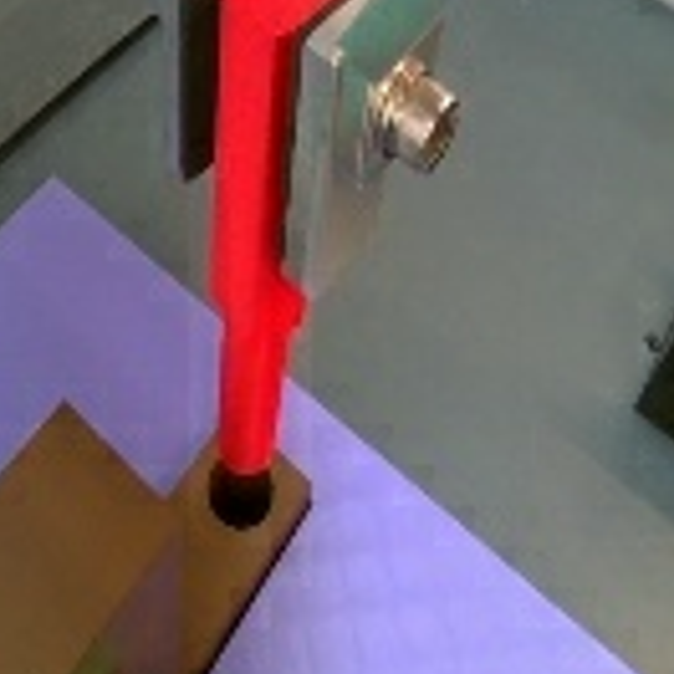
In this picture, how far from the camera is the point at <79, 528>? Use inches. ~5.4 in.
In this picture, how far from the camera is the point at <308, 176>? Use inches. ~4.8 in.
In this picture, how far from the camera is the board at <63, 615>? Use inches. ~5.1 in.
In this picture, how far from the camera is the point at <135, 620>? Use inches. ~5.7 in.
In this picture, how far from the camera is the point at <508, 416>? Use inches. ~13.2 in.
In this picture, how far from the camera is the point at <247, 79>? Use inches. ~5.0 in.
